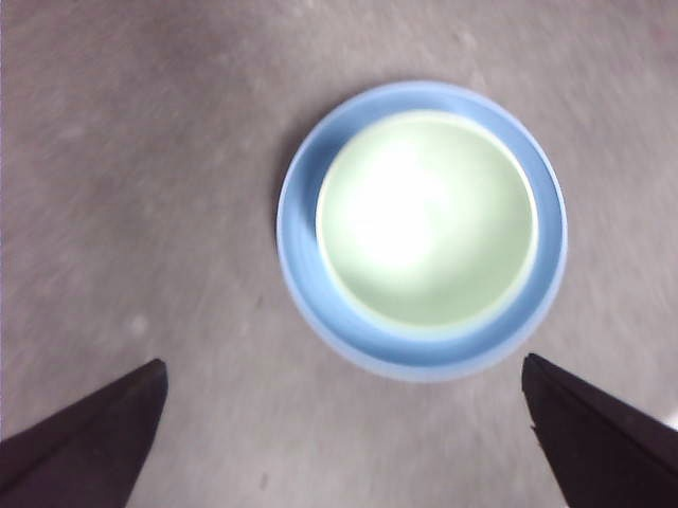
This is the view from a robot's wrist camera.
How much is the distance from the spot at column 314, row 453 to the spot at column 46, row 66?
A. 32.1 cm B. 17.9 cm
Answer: A. 32.1 cm
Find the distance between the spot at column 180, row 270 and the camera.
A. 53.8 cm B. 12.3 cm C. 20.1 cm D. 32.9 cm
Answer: D. 32.9 cm
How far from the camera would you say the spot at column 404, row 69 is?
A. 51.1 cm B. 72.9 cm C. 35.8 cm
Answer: C. 35.8 cm
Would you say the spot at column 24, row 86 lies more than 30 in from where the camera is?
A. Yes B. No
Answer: B. No
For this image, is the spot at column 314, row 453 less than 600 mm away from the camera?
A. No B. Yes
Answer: B. Yes
